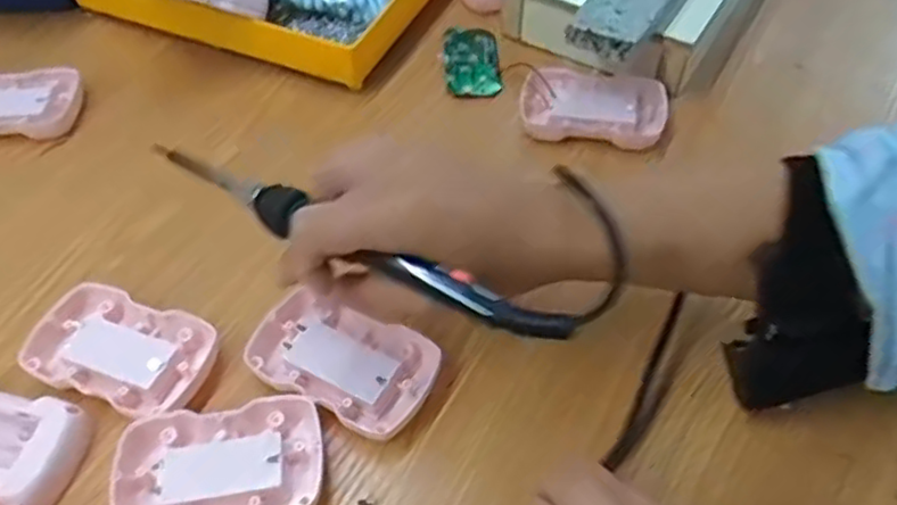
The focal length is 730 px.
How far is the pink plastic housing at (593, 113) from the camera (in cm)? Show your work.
Endpoints: (518, 100), (668, 115)
Real size ≈ 9.5 cm
Apparent size = √((668 − 518)² + (115 − 100)²) = 151 px
Depth = focal length × real size / apparent size = 730 × 9.5 / 151 = 45.9 cm
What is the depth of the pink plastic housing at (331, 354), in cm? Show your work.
Endpoints: (263, 318), (422, 405)
Real size ≈ 8.8 cm
Apparent size = √((422 − 263)² + (405 − 318)²) = 181 px
Depth = focal length × real size / apparent size = 730 × 8.8 / 181 = 35.5 cm
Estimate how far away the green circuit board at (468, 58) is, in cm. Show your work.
Endpoints: (471, 28), (471, 98)
Real size ≈ 4.9 cm
Apparent size = 98 − 28 = 70 px
Depth = focal length × real size / apparent size = 730 × 4.9 / 70 = 51.1 cm
